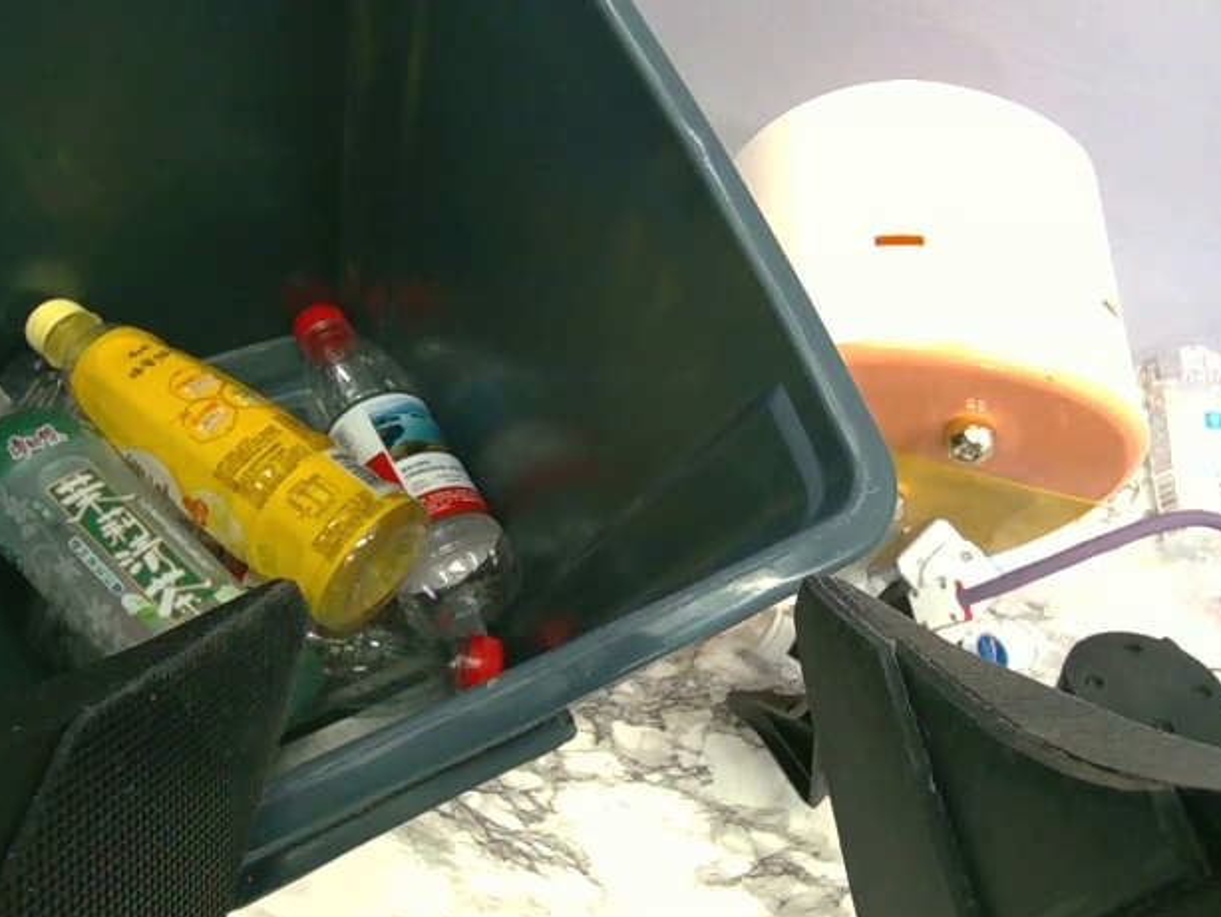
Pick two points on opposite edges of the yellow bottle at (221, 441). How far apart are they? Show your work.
Actual size ≈ 5.7 cm
Endpoints: (175, 502), (255, 396)
Size in the image = √((255 − 175)² + (502 − 396)²) = 133 px
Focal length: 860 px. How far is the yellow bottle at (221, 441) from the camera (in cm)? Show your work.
Depth = focal length × actual size ÷ size in the image = 860 × 5.7 ÷ 133 = 36.9 cm
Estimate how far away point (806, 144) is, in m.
0.437
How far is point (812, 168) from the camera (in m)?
0.427
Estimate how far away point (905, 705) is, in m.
0.102
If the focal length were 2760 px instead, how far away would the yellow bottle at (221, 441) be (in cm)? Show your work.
Depth = focal length × actual size ÷ size in the image = 2760 × 5.7 ÷ 133 = 118.3 cm
